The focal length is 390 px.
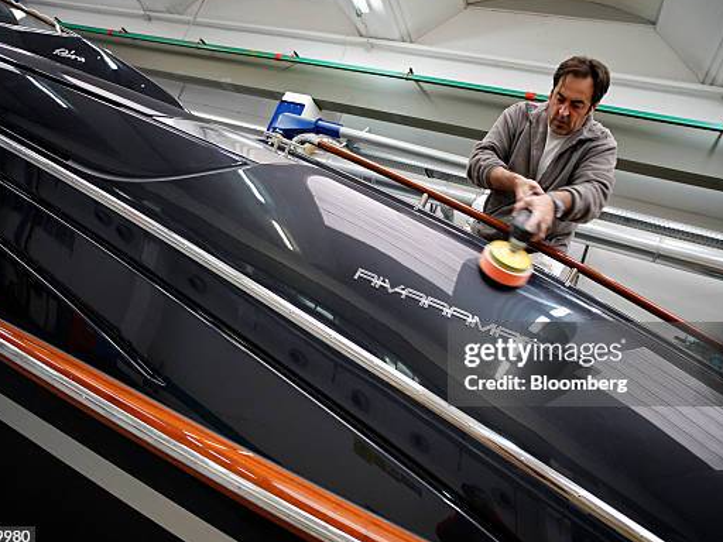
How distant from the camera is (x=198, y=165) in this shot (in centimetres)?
81

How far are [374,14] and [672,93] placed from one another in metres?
2.50

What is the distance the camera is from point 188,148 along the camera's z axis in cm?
84

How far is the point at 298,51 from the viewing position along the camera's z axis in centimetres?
400

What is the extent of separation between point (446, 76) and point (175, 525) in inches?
148

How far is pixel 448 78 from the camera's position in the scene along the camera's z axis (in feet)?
11.4

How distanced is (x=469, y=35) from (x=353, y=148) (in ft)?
5.33

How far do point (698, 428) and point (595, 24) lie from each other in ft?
13.3

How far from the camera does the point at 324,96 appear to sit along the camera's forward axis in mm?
3575

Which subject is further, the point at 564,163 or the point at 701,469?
the point at 564,163

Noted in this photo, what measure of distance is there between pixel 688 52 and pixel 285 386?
154 inches

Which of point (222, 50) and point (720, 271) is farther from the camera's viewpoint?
point (222, 50)

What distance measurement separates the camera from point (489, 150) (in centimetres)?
140

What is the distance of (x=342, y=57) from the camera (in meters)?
3.82

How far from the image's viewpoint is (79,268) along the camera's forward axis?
0.71 m

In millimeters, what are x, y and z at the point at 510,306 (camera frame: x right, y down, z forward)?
(247, 60, 645)

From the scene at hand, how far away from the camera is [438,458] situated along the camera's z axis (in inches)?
20.4

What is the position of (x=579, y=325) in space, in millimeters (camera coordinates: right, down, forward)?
(370, 92, 658)

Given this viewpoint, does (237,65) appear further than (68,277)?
Yes

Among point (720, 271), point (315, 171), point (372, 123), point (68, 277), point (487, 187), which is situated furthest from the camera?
point (372, 123)

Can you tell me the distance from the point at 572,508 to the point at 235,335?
20.4 inches

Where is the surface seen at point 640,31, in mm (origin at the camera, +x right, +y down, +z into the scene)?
(2341, -2008, 3228)

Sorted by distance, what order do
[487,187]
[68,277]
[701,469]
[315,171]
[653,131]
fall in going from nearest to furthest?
[701,469] < [68,277] < [315,171] < [487,187] < [653,131]
